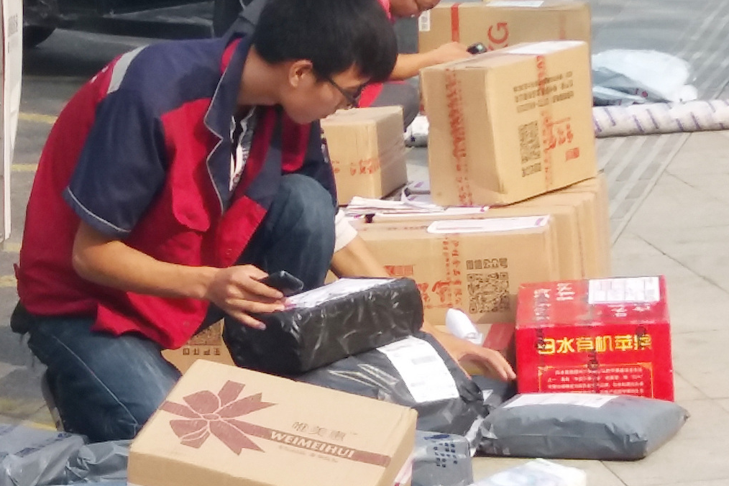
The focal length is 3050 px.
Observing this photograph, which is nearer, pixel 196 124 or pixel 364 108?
pixel 196 124

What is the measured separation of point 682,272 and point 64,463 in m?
4.23

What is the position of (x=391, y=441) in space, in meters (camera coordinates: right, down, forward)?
(0.06, 0.41, 6.27)

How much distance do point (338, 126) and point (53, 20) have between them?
7044 millimetres

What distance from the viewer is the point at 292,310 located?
7218mm

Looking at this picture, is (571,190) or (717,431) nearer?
(717,431)

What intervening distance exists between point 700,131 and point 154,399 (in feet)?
26.9

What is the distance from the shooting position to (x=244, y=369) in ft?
22.3

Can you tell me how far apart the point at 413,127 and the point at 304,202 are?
21.9 ft

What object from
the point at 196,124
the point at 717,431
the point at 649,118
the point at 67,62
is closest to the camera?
the point at 196,124

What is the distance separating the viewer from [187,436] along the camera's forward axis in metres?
6.27

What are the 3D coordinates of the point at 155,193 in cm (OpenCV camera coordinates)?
(-48, -11, 705)

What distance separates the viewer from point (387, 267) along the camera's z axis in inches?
364

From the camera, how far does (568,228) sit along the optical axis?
945cm

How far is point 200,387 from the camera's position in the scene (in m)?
6.53

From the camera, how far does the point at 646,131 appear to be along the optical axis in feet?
49.7

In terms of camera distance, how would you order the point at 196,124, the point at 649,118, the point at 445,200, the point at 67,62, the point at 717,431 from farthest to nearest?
the point at 67,62 → the point at 649,118 → the point at 445,200 → the point at 717,431 → the point at 196,124

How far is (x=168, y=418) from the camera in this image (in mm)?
6370

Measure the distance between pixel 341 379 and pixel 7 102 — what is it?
8.22 ft

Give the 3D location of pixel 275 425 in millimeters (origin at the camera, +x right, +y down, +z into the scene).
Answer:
(-185, 380, 6364)

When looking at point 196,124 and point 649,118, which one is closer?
point 196,124

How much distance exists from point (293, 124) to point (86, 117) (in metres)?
0.64

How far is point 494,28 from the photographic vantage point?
12.3m
